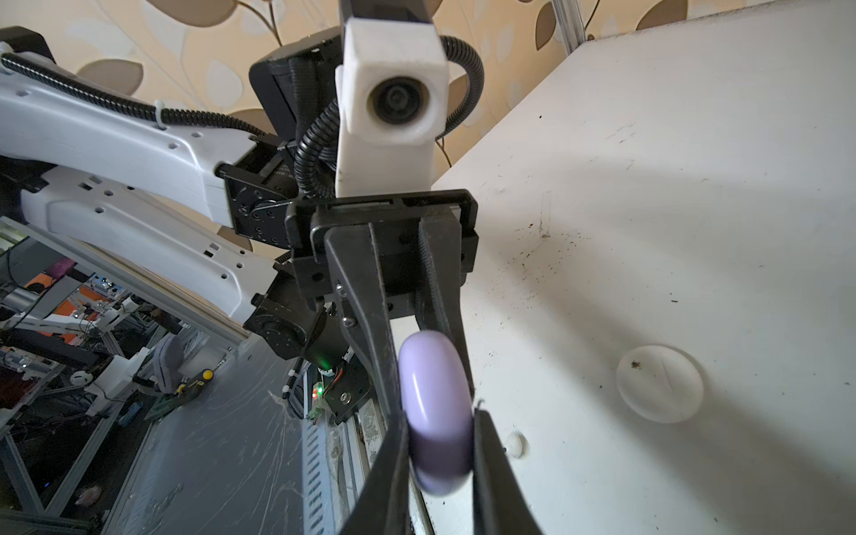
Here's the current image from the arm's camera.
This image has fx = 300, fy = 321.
(1) Where is the round white case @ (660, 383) left-right relative to the gripper fingers, and how far?
A: right by 6.3 in
B: left by 6.3 in
Solution: A
(2) Compute the distance along the gripper's forward axis from the finger tips to the round white case.
A: 2.1 in
B: 6.8 in
C: 1.1 in
D: 3.7 in
Solution: D
